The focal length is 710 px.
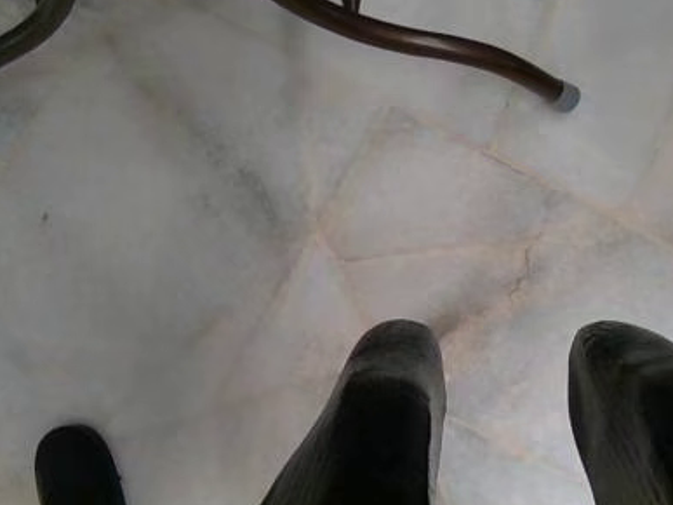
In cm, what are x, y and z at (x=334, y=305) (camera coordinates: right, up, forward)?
(0.0, -5.1, 67.1)

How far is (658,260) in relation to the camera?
0.643 meters

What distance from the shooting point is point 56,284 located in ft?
2.320

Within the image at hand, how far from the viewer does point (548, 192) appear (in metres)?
0.669

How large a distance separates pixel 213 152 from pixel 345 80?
0.149 m

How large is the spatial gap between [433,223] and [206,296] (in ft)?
0.752

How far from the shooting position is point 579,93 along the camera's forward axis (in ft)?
2.255

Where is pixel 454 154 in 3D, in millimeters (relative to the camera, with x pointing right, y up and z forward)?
(117, 95, 688)

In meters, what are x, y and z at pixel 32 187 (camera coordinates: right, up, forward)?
(-0.299, 0.063, 0.731)

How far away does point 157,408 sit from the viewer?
2.199ft

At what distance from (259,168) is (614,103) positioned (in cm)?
35.5

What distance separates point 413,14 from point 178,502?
52.6 cm

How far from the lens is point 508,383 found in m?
0.635

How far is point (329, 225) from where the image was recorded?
2.257ft

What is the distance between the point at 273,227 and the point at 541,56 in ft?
1.037

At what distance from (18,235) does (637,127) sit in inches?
24.27

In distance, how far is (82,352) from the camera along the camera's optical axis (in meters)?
0.690

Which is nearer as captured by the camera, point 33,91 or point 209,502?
point 209,502

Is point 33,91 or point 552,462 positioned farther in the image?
point 33,91

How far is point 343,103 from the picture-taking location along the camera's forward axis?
0.712 m
